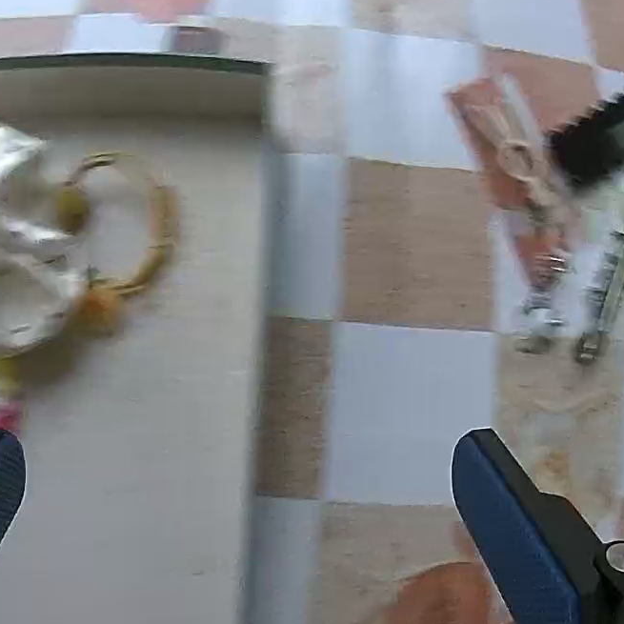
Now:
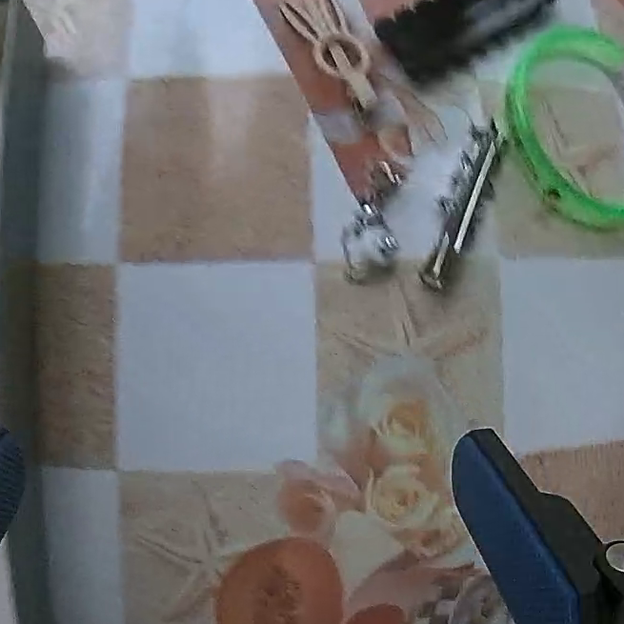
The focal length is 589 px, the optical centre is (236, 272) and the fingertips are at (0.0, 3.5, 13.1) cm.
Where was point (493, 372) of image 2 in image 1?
[618, 431]
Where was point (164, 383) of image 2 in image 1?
[368, 427]
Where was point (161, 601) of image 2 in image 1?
[340, 618]
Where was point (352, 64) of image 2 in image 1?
[528, 168]
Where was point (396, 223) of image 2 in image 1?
[558, 306]
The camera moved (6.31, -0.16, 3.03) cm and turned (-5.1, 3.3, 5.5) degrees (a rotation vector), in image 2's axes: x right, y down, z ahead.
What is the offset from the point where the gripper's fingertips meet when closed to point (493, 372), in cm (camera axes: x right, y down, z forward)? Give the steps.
Match in image 1: (618, 431)
Lens distortion: too large to triangulate
Depth by eye ≈ 18.0 cm
Right of the camera ≈ 8.5 cm
Down from the camera ≈ 3.3 cm
From the fingertips = (right, down, depth) - fingertips = (8.5, 3.3, 18.0) - (0.0, 3.5, 13.1) = (8.5, -0.2, 4.9) cm
Would closing now pinch that exact spot? no
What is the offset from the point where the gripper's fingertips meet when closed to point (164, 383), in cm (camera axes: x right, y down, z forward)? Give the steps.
Match in image 1: (368, 427)
Lens distortion: small
Without the rotation = (368, 427) rotated by (5.1, -3.3, -5.5) degrees = (342, 359)
Disparity in x = 342 - 164 = 178 px
Pixels from centre = 342 - 236 = 106 px
Depth = (focal length · move right - pixels from centre · move ahead) / disparity = (589 · 6.31 - 106 · 3.03) / 178 = (3716.59 - 321.18) / 178 = 3395.41 / 178 = 19.1 cm
Right of the camera = (x - centre x) · depth / focal length = (164 - 236) · 19.1 / 589 = -2.3 cm
Down from the camera = (y - centre y) · depth / focal length = (383 - 272) · 19.1 / 589 = 3.6 cm
From the fingertips = (right, down, depth) - fingertips = (-2.3, 3.6, 19.1) - (0.0, 3.5, 13.1) = (-2.3, 0.1, 6.0) cm
Would closing now pinch that exact spot? no
